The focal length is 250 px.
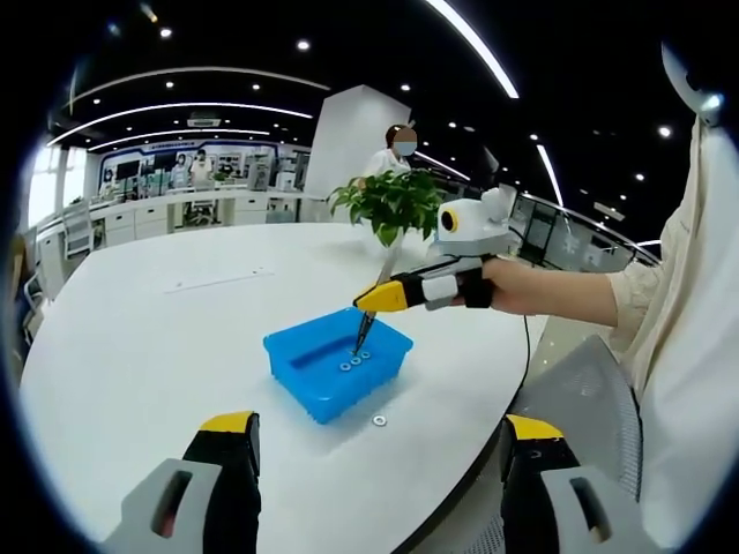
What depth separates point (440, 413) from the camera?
0.286 metres

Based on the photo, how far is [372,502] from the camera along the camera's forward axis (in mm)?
166

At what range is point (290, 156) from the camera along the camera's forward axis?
4495 millimetres

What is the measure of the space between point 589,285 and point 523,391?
0.709 ft

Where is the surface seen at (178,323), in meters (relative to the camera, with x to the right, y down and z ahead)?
(-0.350, 0.043, 0.306)

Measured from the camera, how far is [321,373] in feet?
1.005

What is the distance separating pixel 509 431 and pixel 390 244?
2.355 ft

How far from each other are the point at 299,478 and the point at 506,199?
352 mm

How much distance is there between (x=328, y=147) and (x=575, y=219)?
16.161 ft

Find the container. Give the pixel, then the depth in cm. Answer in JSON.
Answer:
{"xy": [312, 375], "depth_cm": 29.8}

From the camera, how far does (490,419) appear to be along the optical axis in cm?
28.4

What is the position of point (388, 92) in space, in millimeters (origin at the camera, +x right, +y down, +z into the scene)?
(73, -2789, 2424)

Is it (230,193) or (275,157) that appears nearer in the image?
(230,193)

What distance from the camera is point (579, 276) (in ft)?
0.708

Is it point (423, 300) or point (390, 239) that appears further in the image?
point (390, 239)

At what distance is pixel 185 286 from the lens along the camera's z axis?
40.7cm

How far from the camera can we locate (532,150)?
117.28 inches

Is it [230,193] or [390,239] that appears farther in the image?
[230,193]
